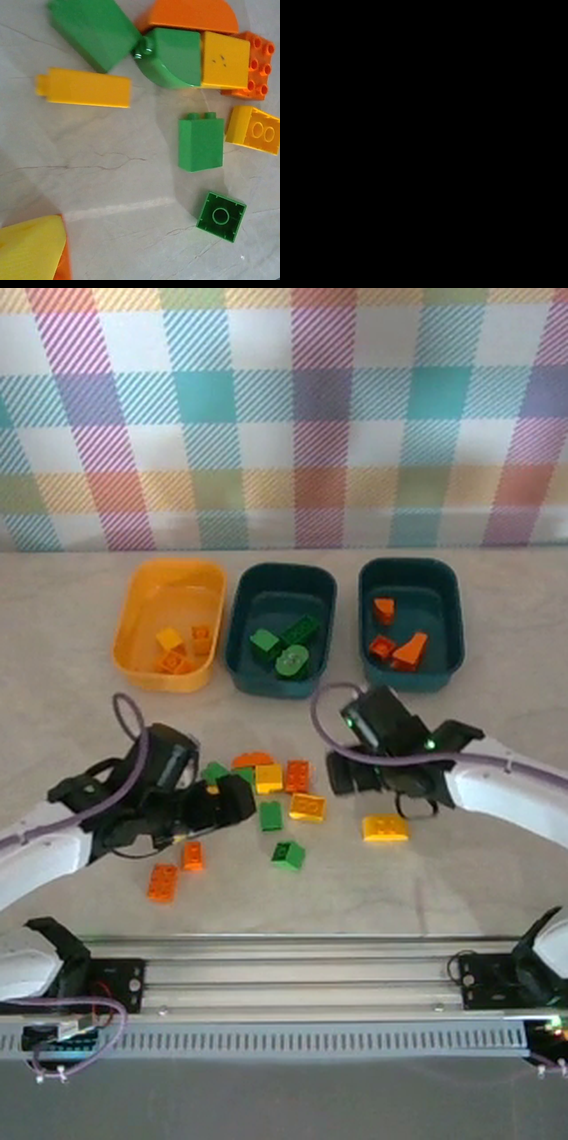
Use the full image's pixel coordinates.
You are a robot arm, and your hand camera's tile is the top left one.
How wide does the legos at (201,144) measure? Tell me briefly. The true width of the legos at (201,144) is 3.5cm.
